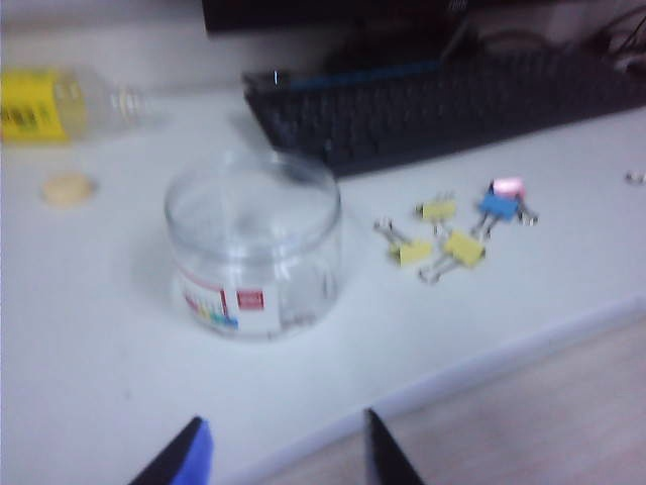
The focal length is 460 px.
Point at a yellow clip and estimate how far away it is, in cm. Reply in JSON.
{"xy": [462, 248], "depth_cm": 31.7}
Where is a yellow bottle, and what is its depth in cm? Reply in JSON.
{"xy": [50, 105], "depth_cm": 40.6}
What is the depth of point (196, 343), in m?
0.26
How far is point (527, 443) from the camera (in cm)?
27.8
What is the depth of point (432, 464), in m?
0.27
